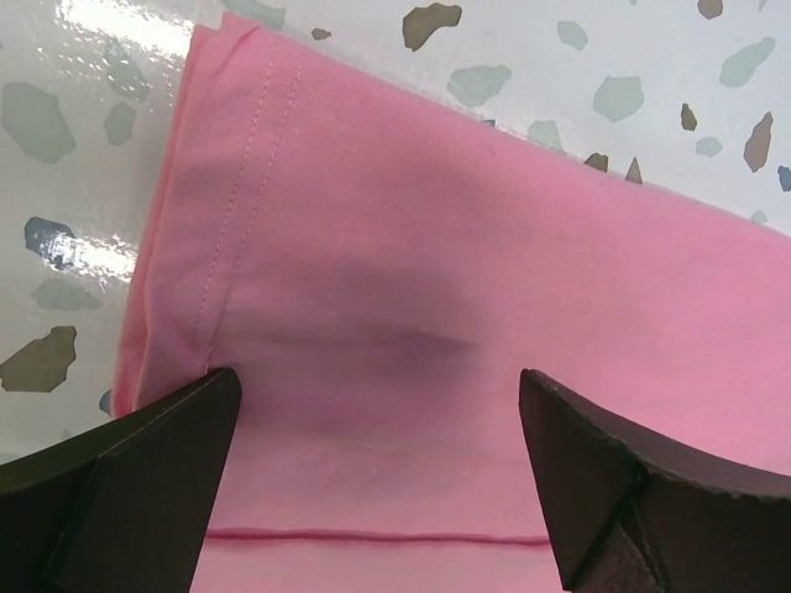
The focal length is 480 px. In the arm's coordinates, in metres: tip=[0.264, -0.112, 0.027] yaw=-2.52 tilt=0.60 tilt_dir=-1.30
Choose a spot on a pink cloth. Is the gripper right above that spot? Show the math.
Pink cloth: pixel (372, 252)
Where the gripper would land: (370, 364)
Offset right in the image ≈ 0.001 m
Offset up in the image ≈ 0.039 m
Image right, in the arm's axes = (cos(yaw), sin(yaw)) = (cos(-2.52), sin(-2.52)) = (-0.813, -0.582)
Image up, in the arm's axes = (-sin(yaw), cos(yaw)) = (0.582, -0.813)
Move = offset right × image right + offset up × image up = 0.001 × (-0.813, -0.582) + 0.039 × (0.582, -0.813) = (0.022, -0.032) m
Target = tip + move = (0.264, -0.112) + (0.022, -0.032) = (0.286, -0.144) m
Distance to move = √(0.022² + (-0.032)²) = 0.039 m
Lined up (within 0.02 m)? 0.039 ≥ 0.02, so no
